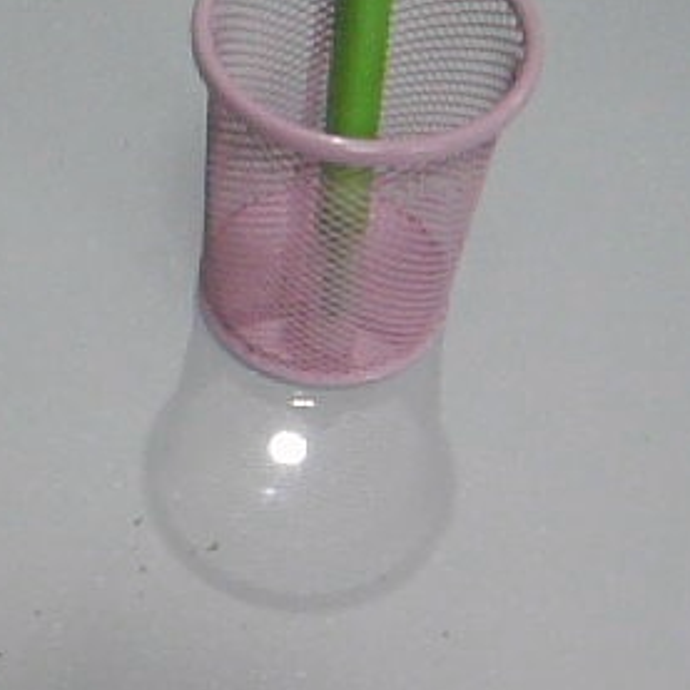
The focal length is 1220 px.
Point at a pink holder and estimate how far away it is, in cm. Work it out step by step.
Location: (332, 240)
Edges: (207, 169), (486, 169)
Span in pixels = 486 - 207 = 279 px
True span ~ 7.3 cm
Depth = focal length * true span / span in pixels = 1220 * 7.3 / 279 = 31.9 cm
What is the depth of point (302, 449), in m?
0.367
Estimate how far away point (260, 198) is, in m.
0.320
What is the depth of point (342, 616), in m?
0.340
